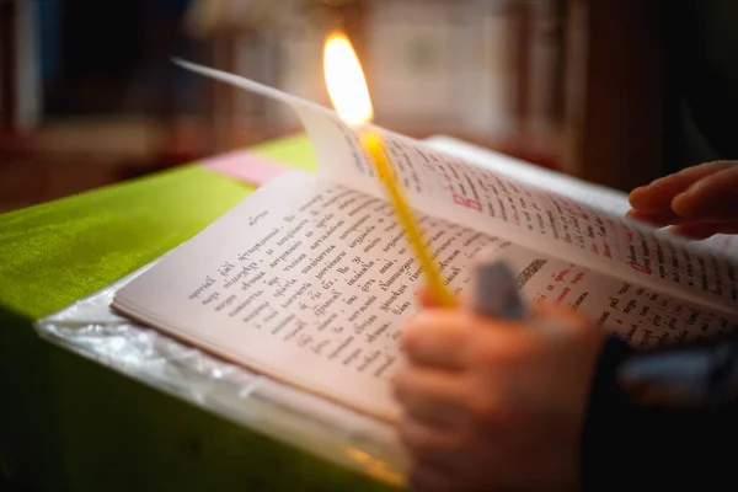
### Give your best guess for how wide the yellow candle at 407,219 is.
Roughly 0.5 cm.

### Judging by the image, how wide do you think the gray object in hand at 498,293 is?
I'd estimate 1.9 cm.

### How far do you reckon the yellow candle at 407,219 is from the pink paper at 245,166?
29.2 cm

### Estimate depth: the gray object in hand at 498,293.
Roughly 31.9 cm from the viewpoint.

